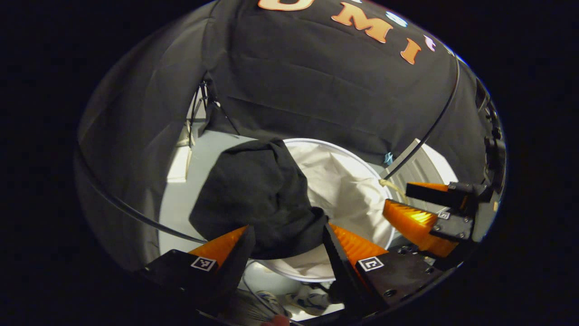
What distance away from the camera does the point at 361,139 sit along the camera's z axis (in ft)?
2.945

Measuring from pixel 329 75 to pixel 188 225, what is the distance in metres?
1.158

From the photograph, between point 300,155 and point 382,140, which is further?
point 382,140

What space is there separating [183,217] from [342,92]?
1.164 metres

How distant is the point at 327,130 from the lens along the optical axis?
88.4 cm

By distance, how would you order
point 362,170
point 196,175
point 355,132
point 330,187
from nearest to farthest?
point 362,170 → point 330,187 → point 196,175 → point 355,132

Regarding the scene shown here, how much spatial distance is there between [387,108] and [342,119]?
339 mm

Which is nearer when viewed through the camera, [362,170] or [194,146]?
[362,170]

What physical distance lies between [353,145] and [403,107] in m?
0.506

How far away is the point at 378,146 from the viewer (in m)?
0.914

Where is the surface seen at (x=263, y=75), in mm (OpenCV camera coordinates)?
(-132, -550, 641)

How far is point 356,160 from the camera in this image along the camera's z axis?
39.6cm

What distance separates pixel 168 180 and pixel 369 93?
4.363 feet

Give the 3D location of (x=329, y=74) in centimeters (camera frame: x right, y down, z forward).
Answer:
(22.3, -55.8, 62.5)

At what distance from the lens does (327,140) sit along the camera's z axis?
3.078 feet

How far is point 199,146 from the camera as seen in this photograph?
2.605 ft

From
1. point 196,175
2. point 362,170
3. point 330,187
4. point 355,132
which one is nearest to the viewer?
point 362,170

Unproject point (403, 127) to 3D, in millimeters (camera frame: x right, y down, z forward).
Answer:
(819, -305, 749)

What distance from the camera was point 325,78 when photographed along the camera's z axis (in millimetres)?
643

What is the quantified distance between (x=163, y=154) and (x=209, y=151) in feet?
0.970

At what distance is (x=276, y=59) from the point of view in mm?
563

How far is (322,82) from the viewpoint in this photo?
663mm

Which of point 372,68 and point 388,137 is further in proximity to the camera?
point 388,137
